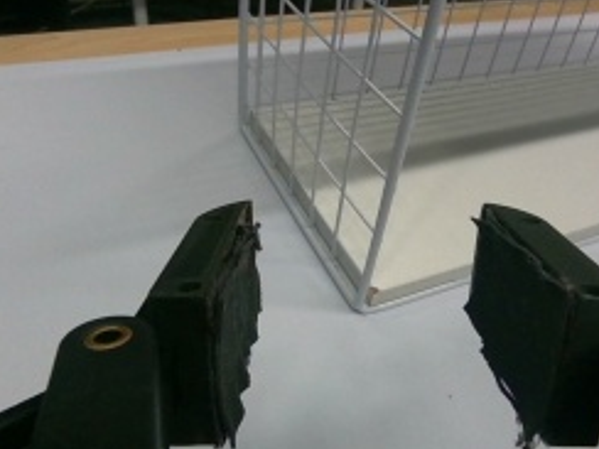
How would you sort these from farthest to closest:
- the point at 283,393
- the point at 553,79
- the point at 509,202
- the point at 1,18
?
the point at 1,18 → the point at 553,79 → the point at 509,202 → the point at 283,393

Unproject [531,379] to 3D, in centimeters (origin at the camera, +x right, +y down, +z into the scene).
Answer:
(3.6, 2.4, 8.2)

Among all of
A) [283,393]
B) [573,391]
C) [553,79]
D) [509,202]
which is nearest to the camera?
[573,391]

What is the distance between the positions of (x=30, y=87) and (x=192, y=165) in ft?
0.465

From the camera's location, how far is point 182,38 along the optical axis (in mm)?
470

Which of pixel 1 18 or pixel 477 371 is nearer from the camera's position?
pixel 477 371

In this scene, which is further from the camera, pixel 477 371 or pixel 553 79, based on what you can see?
pixel 553 79

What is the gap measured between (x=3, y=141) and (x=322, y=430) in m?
0.251

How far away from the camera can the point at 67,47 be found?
436 millimetres

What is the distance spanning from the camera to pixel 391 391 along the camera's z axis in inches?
8.39

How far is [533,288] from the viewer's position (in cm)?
8.1

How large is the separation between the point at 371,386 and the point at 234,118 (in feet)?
0.678

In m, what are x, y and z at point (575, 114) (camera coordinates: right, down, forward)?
(0.190, -0.076, 0.359)

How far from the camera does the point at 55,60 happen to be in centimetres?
41.8

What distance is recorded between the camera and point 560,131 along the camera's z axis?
34.1cm

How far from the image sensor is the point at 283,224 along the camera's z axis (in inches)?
11.13

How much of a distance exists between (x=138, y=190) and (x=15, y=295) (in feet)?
0.278

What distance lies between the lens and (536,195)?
29.0 cm

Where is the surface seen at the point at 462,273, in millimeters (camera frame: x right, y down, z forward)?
(77, 23, 250)

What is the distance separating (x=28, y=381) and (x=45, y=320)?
0.030m

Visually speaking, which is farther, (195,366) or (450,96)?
(450,96)

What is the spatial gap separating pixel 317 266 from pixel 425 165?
9.1 centimetres

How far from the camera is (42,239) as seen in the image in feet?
0.859
